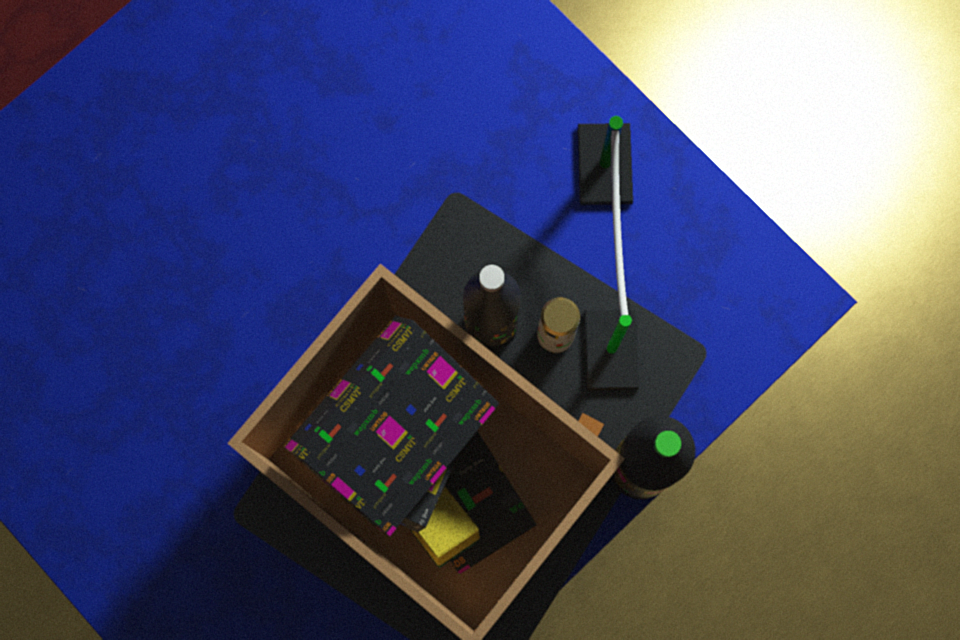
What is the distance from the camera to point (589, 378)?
6.457 feet

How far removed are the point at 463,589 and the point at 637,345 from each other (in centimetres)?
42.2

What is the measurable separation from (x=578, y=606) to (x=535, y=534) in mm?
821

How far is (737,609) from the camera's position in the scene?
2.704m

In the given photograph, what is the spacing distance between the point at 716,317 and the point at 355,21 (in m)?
0.700

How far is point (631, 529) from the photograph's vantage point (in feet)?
8.977

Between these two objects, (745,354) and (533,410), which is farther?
(745,354)

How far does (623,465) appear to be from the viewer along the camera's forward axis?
1.775 metres

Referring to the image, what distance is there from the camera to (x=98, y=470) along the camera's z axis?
1962mm

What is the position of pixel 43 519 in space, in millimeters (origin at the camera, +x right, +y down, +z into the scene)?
(-613, 280, 1948)

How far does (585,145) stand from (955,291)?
3.781ft

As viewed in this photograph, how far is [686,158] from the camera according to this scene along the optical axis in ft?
6.722

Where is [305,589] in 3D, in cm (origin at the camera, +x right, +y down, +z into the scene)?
(-24.3, 37.5, 192.7)

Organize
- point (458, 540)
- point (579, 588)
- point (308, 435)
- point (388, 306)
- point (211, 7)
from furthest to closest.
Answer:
point (579, 588) → point (211, 7) → point (388, 306) → point (458, 540) → point (308, 435)

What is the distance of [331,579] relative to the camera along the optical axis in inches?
75.94

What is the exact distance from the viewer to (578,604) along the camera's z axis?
2708mm

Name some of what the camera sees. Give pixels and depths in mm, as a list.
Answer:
- can [558, 324]: 1863 mm
- box [392, 424]: 1713 mm
